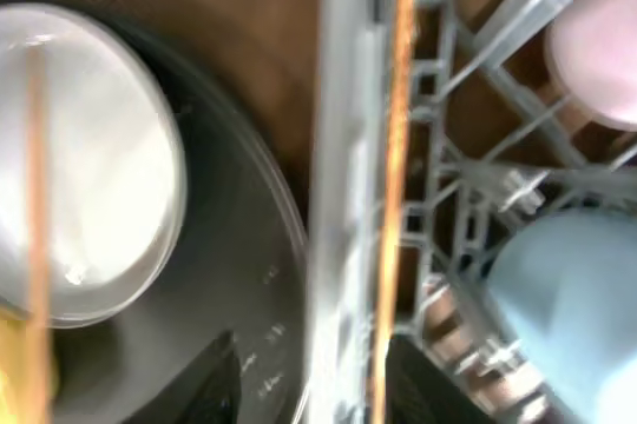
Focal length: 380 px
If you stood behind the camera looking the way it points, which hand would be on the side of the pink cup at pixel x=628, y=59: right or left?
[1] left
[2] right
2
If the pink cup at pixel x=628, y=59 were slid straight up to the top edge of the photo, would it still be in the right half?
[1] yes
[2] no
1
